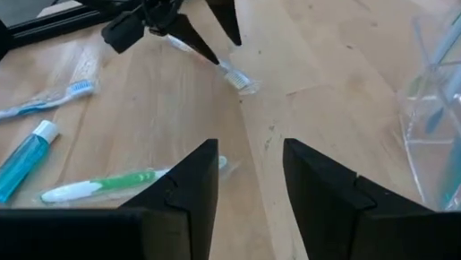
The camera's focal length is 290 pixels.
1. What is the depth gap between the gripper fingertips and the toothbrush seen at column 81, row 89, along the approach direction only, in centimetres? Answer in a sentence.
Ignoring sideways offset, the toothbrush seen at column 81, row 89 is ahead of the fingertips along the tool axis by 26.3 centimetres.
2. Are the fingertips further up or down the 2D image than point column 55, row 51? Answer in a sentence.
In the 2D image, the fingertips appear further down.
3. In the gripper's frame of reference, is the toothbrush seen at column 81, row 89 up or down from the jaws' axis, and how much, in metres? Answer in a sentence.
In the gripper's frame, the vertical correction needed to align with the toothbrush seen at column 81, row 89 is 0.064 metres down.
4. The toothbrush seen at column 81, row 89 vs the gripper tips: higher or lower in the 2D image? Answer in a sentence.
The toothbrush seen at column 81, row 89 is higher in the 2D image.
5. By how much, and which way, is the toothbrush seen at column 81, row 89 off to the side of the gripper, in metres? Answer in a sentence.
Seen from the wrist camera, the toothbrush seen at column 81, row 89 is offset from the fingertips by 0.197 metres left.
